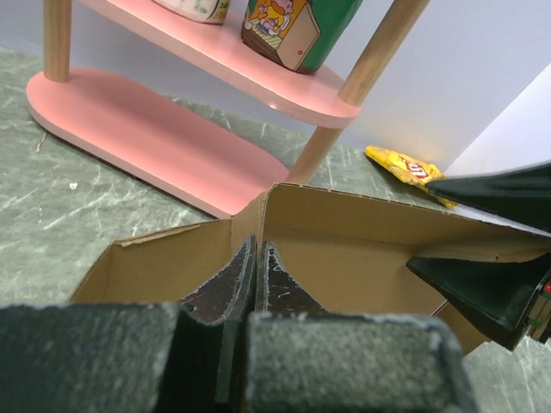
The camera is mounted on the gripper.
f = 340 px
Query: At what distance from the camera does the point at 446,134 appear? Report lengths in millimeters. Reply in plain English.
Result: It's roughly 816 mm from the lens.
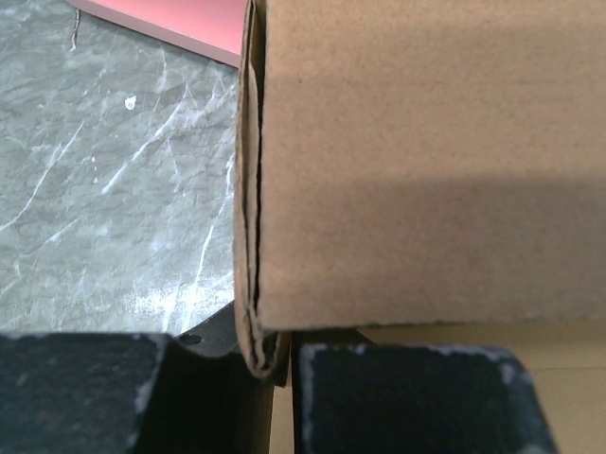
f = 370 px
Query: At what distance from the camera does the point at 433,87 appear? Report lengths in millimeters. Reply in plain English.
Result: It's roughly 68 mm from the lens.
